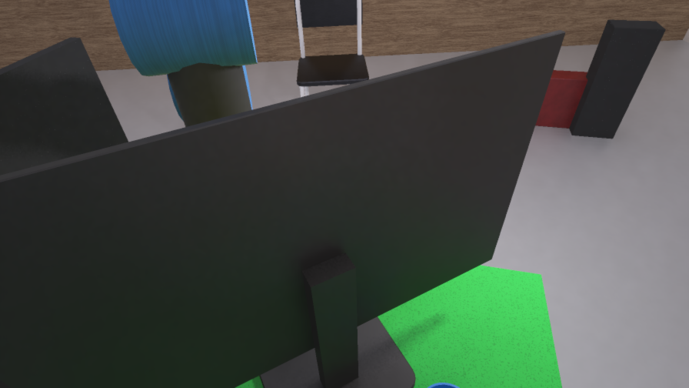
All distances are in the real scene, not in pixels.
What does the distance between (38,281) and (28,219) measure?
0.06 m

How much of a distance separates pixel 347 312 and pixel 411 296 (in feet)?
0.50

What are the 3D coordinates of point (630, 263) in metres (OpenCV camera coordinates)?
(1.313, 0.319, 1.771)

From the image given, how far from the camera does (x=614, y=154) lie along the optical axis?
2.42 metres

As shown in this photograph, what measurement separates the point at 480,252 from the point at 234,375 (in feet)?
1.32

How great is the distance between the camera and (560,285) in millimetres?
1692

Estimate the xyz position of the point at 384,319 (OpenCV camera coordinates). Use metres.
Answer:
(0.072, 0.224, 0.694)

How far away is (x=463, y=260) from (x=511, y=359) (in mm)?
188

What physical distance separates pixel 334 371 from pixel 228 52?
1.452 feet

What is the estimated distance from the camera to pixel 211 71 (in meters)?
0.39

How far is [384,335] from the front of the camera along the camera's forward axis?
0.66 meters

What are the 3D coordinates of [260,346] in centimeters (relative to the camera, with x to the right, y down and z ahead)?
(-10.4, 18.8, 47.8)

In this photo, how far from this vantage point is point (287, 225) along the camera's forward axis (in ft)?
1.25

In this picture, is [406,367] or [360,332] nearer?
[406,367]

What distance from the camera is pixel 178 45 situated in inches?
13.96

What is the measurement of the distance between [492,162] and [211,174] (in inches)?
13.57

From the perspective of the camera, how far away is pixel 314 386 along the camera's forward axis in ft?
1.96

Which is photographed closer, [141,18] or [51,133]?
[141,18]

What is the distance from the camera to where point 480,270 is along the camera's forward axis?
0.77 metres

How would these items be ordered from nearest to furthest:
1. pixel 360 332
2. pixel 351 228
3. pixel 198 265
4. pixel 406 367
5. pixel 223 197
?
pixel 223 197 < pixel 198 265 < pixel 351 228 < pixel 406 367 < pixel 360 332

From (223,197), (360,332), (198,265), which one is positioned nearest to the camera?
(223,197)

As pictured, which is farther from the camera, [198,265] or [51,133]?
[51,133]

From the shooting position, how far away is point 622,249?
1838mm
